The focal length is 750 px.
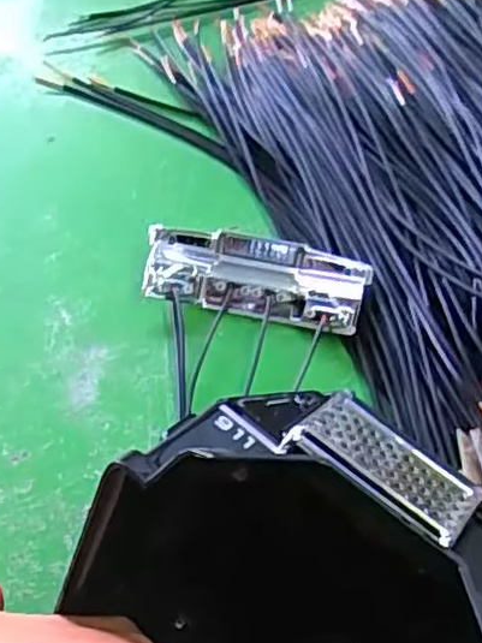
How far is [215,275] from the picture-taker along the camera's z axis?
1.150 ft

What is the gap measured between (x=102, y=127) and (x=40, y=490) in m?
0.210

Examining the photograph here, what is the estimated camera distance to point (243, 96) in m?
0.429

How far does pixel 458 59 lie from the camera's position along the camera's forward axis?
0.445 meters

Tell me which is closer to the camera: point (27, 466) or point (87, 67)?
point (27, 466)

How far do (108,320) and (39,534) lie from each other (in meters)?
0.105

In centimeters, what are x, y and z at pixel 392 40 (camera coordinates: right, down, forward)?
(8.3, -15.5, 45.2)

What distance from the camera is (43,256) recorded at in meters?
0.360

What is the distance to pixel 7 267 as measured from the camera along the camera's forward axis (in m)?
0.356

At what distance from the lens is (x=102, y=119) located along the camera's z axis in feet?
1.360

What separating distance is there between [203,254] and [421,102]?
0.484 ft

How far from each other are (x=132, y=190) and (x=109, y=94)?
7.3 centimetres

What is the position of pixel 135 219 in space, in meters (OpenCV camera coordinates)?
(-0.053, -0.050, 0.377)

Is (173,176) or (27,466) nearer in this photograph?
(27,466)

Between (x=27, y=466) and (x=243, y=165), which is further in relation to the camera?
(x=243, y=165)

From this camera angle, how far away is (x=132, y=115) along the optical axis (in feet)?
1.380

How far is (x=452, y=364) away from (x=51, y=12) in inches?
12.52

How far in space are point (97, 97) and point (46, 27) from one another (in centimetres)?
6.7

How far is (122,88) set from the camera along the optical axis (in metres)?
0.428

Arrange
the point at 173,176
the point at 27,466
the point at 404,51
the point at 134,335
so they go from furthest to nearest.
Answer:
the point at 404,51 > the point at 173,176 > the point at 134,335 > the point at 27,466

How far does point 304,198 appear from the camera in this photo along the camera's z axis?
382mm

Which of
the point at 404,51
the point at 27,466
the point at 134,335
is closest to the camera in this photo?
the point at 27,466

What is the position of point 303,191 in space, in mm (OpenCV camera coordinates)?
(30, -63, 384)
